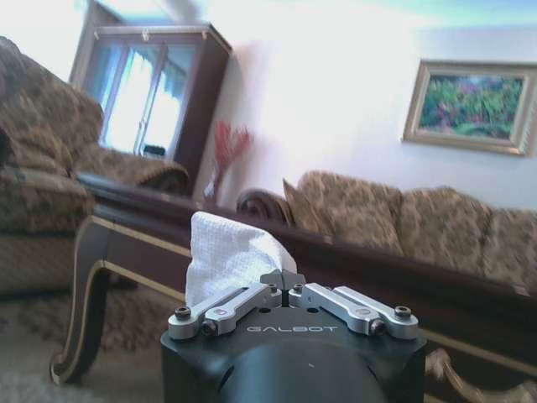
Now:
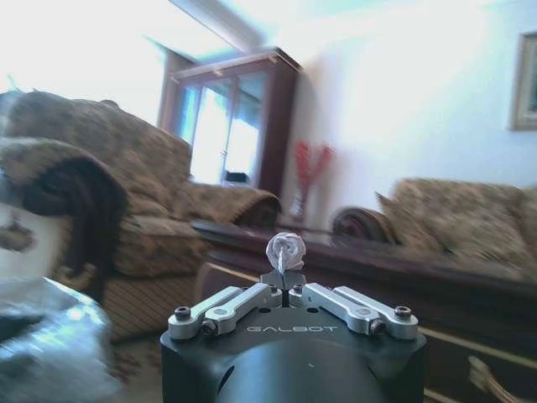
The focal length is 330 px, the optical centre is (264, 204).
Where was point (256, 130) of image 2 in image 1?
[179, 104]
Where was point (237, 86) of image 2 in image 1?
[165, 55]
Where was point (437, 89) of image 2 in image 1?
[351, 94]
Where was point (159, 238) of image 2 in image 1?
[46, 193]
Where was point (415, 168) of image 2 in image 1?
[323, 163]
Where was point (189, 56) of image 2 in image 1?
[115, 13]
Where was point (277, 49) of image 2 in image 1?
[209, 26]
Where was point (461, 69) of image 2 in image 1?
[372, 80]
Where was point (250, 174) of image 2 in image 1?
[168, 148]
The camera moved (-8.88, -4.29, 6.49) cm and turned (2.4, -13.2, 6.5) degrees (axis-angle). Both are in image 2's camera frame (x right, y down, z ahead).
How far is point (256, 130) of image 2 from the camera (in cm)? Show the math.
In image 1: (179, 104)
Lens distortion: small
Without the rotation = (179, 104) rotated by (-2.4, 13.2, -6.5) degrees = (248, 128)
Parallax in x = 248 - 256 = -8 px, too small to triangulate
Depth by eye ~ 303.6 cm
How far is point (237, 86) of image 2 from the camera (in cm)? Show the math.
In image 1: (165, 55)
Lens distortion: small
Without the rotation = (165, 55) rotated by (-2.4, 13.2, -6.5) degrees = (230, 85)
Parallax in x = 230 - 237 = -7 px, too small to triangulate
Depth by eye ~ 325.0 cm
